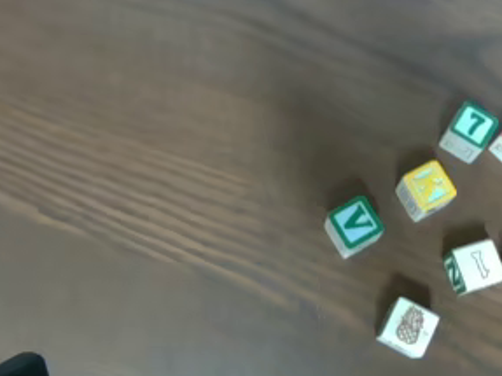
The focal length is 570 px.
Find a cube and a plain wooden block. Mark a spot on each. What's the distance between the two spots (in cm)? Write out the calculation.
Cube: pixel (411, 322), depth ≈ 37.7 cm
Plain wooden block: pixel (427, 191), depth ≈ 40.7 cm
Offset across the image ≈ 8.8 cm
Depth offset = 40.7 - 37.7 = 3.0 cm
Straight-line distance = sqrt(offset across the image^2 + depth offset^2) = sqrt(8.8^2 + 3.0^2) = 9.3 cm
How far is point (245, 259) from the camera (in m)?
0.41
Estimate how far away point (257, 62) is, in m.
0.47
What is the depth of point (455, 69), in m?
0.47
